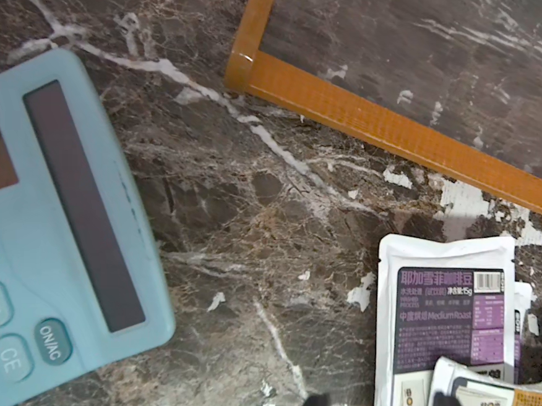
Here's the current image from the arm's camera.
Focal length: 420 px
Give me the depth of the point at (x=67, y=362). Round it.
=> 20 cm.
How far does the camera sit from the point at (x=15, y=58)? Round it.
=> 23 cm.
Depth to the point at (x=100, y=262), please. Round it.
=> 19 cm.
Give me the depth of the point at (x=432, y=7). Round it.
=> 26 cm.
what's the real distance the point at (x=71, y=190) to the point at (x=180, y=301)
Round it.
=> 7 cm.
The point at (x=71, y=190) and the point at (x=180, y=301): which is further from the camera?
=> The point at (x=180, y=301).
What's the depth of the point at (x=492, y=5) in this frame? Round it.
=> 26 cm.
